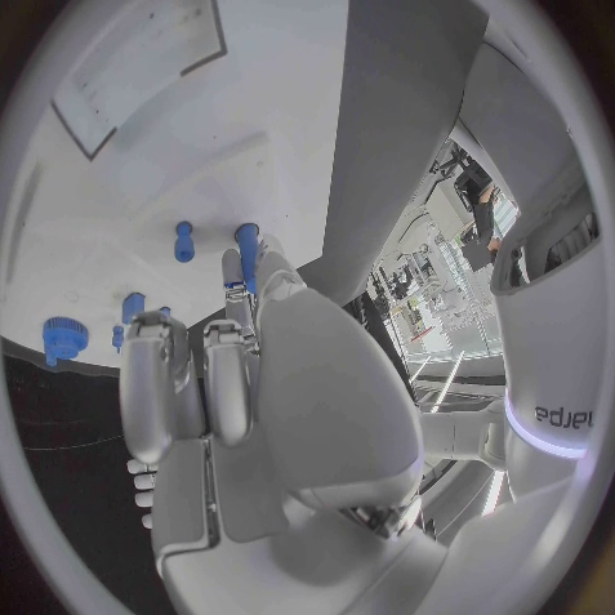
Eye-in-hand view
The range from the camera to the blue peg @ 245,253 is 124 millimeters.
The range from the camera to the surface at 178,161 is 66 millimeters.
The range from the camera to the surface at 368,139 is 119 millimeters.
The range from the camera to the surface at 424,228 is 2659 millimeters.
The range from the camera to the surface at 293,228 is 172 millimeters.
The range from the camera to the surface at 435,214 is 2232 millimeters.
